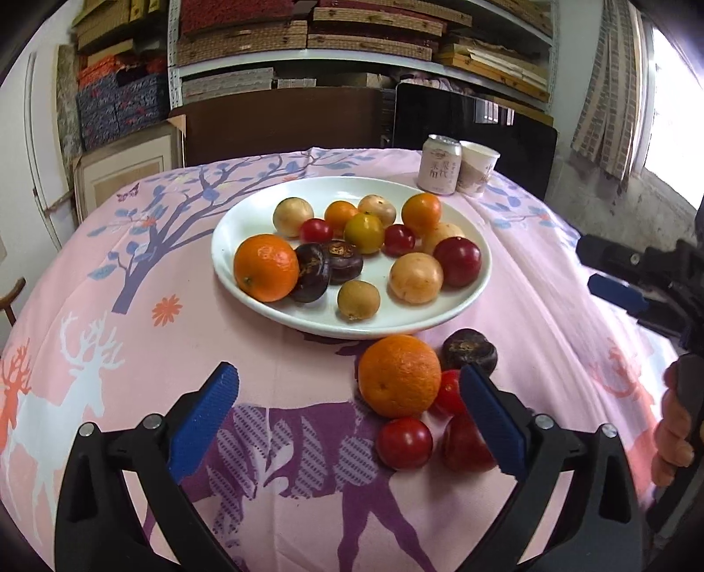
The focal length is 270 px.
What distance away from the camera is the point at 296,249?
0.190 metres

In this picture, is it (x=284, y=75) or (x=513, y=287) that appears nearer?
(x=513, y=287)

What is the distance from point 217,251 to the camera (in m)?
0.197

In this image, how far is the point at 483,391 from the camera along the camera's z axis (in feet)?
0.284

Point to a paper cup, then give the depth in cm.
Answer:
[477,170], 36.8 cm

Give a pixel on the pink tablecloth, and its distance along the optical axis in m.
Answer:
(132,352), 0.159 m

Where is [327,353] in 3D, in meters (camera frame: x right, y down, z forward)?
(-0.014, 0.042, 0.179)

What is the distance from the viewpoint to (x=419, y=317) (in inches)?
7.56

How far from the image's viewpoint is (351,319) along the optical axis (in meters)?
0.190

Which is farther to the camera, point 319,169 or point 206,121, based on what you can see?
point 206,121

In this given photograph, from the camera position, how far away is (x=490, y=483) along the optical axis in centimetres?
11.3

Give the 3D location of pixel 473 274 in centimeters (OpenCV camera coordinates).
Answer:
(9.9, -1.3, 19.8)

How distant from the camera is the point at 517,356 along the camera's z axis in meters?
0.180

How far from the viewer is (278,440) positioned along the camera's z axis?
0.436ft

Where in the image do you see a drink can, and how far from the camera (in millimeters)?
(440, 165), 363 millimeters

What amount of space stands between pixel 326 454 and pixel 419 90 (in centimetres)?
116.1

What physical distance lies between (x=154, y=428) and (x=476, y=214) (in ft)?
1.357

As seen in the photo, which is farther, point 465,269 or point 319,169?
point 319,169

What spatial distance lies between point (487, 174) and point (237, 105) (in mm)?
968

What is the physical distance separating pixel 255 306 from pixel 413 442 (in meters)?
0.117

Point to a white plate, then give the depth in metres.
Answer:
[237, 220], 0.252 metres
